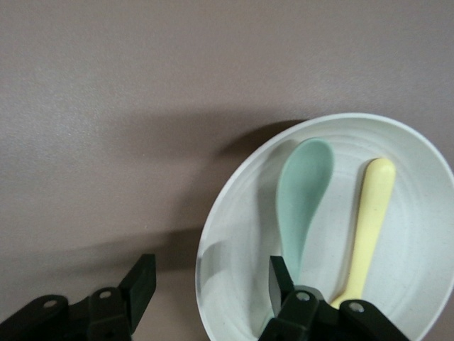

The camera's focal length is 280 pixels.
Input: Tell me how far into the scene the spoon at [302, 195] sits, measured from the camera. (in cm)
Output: 17.9
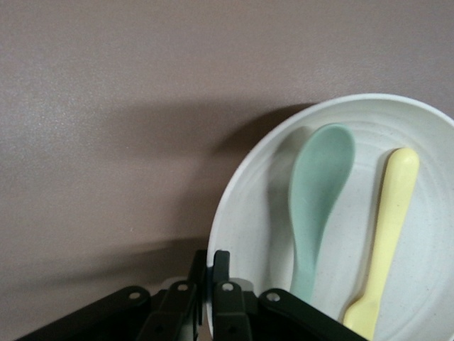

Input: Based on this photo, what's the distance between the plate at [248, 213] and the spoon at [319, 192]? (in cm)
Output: 4.3
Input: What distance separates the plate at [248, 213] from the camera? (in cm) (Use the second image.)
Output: 16.4
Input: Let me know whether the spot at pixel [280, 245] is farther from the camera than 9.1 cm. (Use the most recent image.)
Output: Yes.
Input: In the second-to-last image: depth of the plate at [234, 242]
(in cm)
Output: 18.9
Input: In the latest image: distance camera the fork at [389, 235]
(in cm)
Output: 17.9
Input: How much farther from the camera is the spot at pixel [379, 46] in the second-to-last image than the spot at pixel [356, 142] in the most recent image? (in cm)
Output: 2.7
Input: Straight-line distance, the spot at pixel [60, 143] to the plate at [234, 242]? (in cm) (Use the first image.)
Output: 12.5
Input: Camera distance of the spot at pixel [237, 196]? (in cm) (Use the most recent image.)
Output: 15.7
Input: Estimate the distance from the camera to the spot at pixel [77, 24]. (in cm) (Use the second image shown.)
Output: 13.3
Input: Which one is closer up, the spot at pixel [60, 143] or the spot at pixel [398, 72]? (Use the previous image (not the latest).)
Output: spot at pixel [60, 143]
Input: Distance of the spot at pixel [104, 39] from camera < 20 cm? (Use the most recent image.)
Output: Yes.
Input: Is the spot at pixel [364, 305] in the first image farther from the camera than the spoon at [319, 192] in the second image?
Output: No.
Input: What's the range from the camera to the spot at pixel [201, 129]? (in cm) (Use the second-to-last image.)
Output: 17.6
